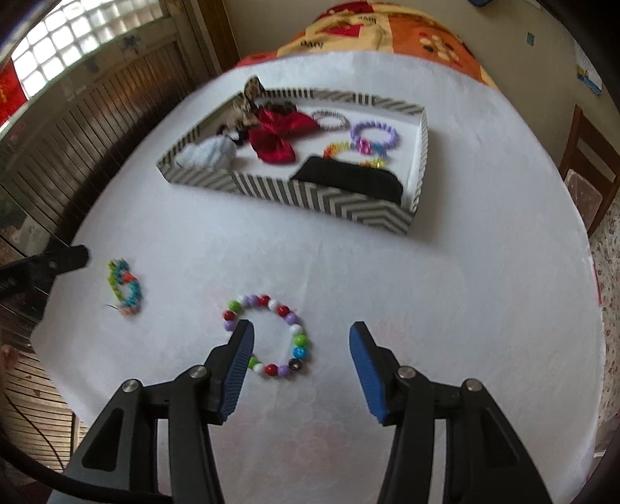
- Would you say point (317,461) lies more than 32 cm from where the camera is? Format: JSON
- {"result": false}
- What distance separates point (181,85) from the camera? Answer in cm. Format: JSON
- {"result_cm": 52.3}
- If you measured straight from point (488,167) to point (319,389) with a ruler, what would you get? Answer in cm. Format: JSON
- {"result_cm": 35.5}
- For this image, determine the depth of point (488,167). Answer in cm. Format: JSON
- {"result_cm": 23.9}
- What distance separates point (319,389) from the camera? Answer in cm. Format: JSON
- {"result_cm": 15.7}
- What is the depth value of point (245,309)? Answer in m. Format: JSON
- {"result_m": 0.195}
